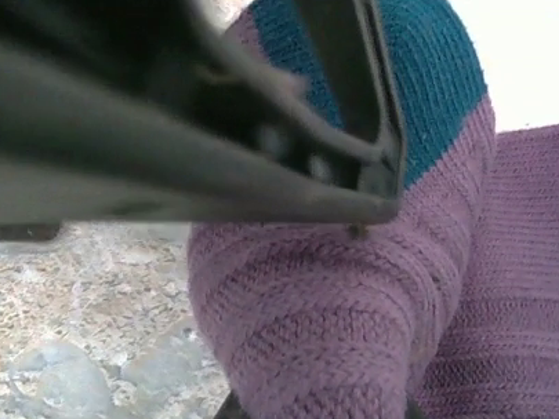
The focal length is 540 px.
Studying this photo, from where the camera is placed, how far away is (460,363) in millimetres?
109

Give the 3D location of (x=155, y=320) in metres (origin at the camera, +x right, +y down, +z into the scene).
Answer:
(-0.028, 0.025, 0.124)

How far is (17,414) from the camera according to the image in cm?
11.5

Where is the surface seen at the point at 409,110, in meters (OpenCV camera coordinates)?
(0.024, -0.018, 0.097)

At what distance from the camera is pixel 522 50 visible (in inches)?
6.50

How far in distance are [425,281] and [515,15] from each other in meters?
0.124

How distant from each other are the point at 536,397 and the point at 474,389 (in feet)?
0.041

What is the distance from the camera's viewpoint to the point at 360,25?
65 millimetres

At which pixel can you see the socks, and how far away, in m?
(511, 317), 0.115 m

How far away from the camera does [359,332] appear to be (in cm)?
7.3

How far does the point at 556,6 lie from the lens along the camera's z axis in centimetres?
17.5

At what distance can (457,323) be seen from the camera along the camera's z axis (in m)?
0.113

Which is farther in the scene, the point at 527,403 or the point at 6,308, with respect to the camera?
the point at 6,308

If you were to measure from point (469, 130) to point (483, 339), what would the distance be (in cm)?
4.4

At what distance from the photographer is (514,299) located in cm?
11.7

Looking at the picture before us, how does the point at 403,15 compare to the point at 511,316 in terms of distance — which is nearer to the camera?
the point at 403,15

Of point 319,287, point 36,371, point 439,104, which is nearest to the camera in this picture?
point 319,287

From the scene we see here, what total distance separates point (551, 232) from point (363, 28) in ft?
0.282
